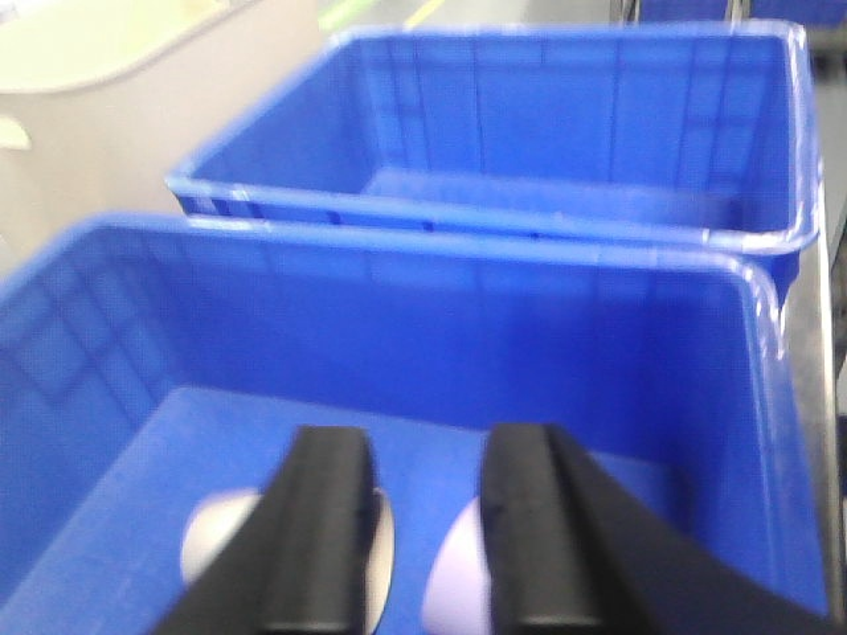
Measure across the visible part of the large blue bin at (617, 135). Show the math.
Actual size ≈ 41.8 cm
Opposite edges: (278, 89), (820, 164)
Size in the image = √((820 - 278)² + (164 - 89)²) = 547 px
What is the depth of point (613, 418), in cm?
39.9
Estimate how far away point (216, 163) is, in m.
0.501
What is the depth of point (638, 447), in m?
0.408
